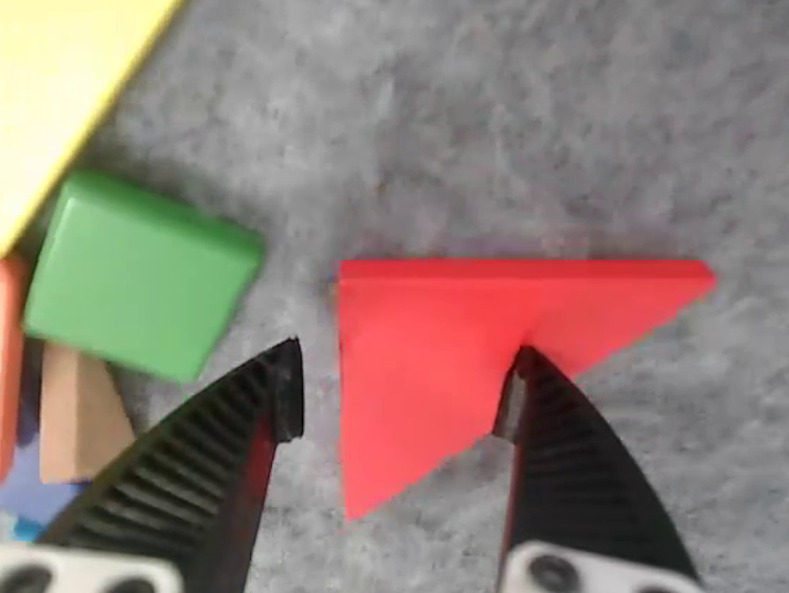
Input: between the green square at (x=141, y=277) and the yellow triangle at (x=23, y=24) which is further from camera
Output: green square
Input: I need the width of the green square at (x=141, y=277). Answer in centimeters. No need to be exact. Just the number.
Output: 3
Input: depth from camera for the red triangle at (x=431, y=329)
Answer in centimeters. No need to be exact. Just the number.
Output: 12
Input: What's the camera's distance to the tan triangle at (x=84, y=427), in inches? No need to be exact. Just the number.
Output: 5
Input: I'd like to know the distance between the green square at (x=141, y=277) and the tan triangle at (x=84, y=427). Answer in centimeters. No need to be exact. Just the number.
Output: 4
